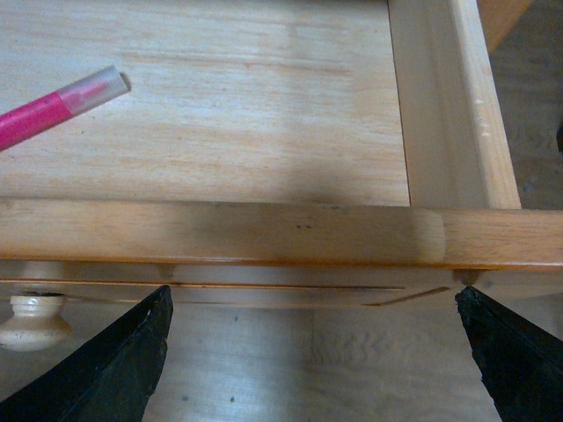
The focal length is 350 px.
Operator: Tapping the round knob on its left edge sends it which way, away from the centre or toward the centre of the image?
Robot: Toward the centre
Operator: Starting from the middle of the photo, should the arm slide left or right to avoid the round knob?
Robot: Right
